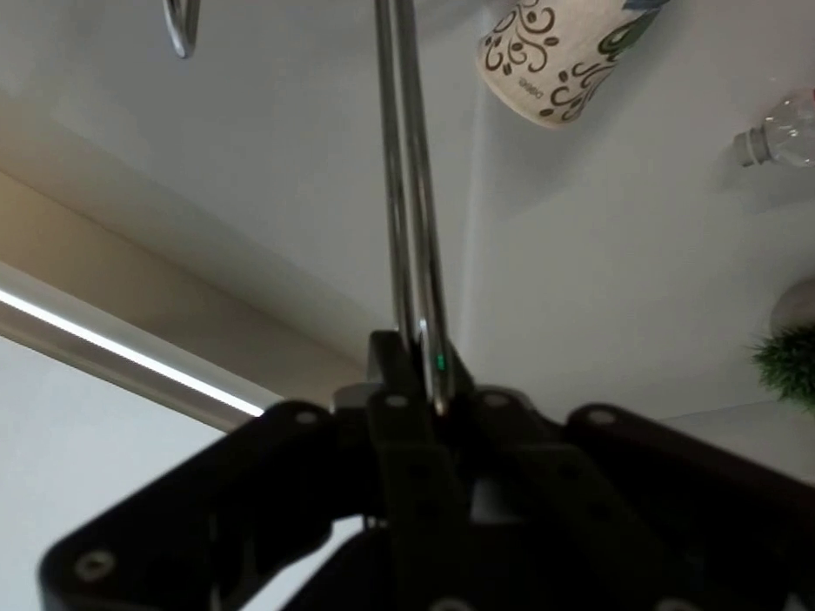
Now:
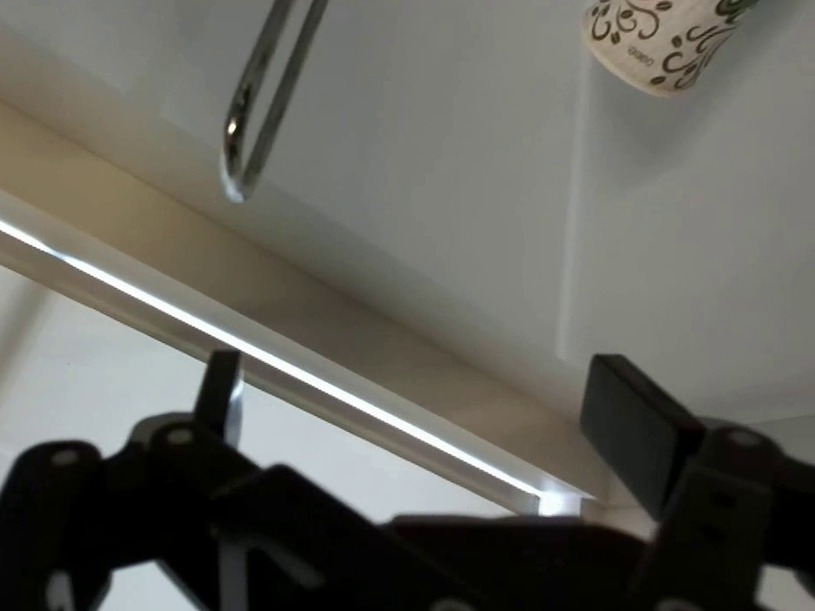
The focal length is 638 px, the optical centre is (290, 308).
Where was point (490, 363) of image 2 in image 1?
hidden
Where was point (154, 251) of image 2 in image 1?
[47, 264]
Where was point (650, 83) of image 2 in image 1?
[539, 114]
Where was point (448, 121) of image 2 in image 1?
[350, 139]
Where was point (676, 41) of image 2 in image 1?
[562, 76]
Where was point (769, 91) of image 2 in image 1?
[644, 124]
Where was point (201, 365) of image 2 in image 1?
[100, 382]
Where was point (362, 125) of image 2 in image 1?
[265, 140]
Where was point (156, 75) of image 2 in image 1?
[46, 79]
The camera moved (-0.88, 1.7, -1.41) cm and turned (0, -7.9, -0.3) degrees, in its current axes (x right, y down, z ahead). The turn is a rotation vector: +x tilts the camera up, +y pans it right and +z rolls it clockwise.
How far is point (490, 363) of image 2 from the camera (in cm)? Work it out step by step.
In image 1: hidden, so can't triangulate
Depth ≈ 90.4 cm
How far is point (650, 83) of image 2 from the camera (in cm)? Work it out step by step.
In image 1: (539, 114)
Lens distortion: small
Without the rotation = (539, 114) rotated by (0, 7.9, 0.3) degrees = (648, 103)
Parallax in y = 103 − 83 = 20 px
Pixels from centre = 103 − 308 = -205 px
Depth = (focal length × move down − pixels from centre × move ahead) ÷ parallax = (638 × 1.7 − (-205) × (-1.41)) ÷ 20 = (1084.6 − 289.05) ÷ 20 = 795.55 ÷ 20 = 39.8 cm
